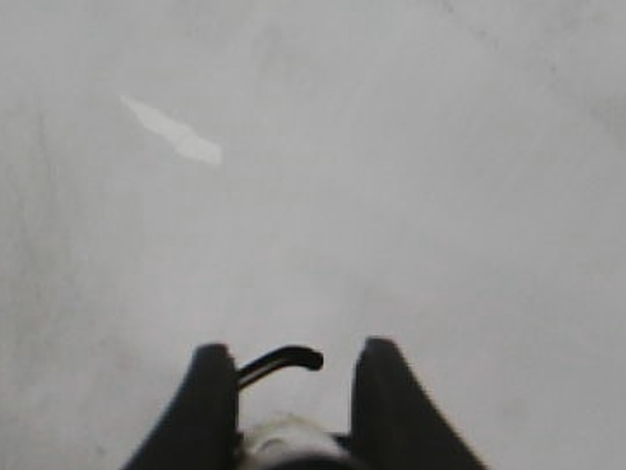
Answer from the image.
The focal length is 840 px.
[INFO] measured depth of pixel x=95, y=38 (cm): 22.3
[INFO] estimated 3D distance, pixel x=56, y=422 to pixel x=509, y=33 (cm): 14.7
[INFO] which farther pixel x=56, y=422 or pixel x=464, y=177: pixel x=56, y=422
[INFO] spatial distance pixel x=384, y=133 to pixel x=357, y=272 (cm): 3.2
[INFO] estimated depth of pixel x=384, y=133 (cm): 19.3
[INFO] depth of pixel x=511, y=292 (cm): 18.2
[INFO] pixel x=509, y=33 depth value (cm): 18.5
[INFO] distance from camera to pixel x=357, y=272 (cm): 19.4
